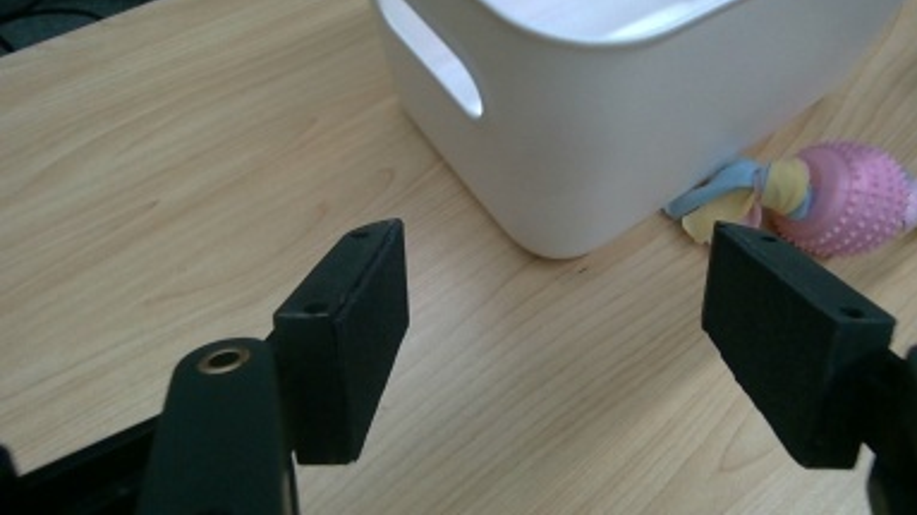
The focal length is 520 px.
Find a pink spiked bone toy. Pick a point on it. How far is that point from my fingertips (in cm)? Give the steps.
Where the fingertips would meet: pixel (554, 257), depth ≈ 11.2 cm
Pink spiked bone toy: pixel (843, 197), depth ≈ 23.0 cm
Forward = object depth - fingertip depth = 23.0 - 11.2 = 11.8 cm
Right of the fingertips ≈ 14.1 cm
Down from the fingertips ≈ -2.0 cm
Distance = √(forward² + right² + down²) = √(11.8² + 14.1² + (-2.0)²) = 18.5 cm
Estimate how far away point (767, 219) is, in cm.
26.3
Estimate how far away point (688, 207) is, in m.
0.269
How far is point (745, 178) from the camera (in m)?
0.250
